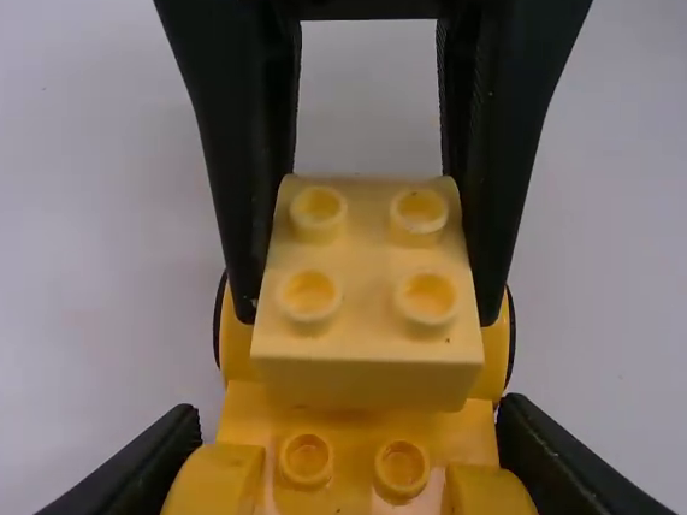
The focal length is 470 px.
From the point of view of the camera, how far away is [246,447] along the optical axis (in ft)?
0.260

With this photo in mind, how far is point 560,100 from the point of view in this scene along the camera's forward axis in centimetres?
19.2

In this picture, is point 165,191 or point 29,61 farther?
point 29,61

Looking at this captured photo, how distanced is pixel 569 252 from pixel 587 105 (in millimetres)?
84

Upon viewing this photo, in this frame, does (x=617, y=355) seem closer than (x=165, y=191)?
Yes

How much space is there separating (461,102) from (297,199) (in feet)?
0.143

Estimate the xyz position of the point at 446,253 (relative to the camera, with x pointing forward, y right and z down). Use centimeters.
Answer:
(7.9, 1.7, -0.1)

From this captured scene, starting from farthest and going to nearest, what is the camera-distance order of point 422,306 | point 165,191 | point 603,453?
1. point 165,191
2. point 603,453
3. point 422,306

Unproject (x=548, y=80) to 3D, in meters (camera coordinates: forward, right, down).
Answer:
(0.066, 0.029, -0.025)

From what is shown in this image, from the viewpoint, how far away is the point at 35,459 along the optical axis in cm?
10.1

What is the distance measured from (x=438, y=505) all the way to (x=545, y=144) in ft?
0.459

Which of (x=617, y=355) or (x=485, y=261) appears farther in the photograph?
(x=617, y=355)

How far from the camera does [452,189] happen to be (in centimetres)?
8.7

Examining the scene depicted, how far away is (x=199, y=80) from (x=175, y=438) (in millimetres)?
58

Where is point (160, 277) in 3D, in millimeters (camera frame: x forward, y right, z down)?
(132, -51, 6)

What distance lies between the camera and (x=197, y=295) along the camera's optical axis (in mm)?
128

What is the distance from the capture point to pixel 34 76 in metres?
0.192

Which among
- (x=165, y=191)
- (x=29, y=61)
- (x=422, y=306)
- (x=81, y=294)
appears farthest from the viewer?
(x=29, y=61)

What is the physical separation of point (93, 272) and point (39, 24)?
162mm

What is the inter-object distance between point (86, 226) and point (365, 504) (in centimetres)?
11.6

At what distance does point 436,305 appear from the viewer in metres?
0.073

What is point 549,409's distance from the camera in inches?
4.38

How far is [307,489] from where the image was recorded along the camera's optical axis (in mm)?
78
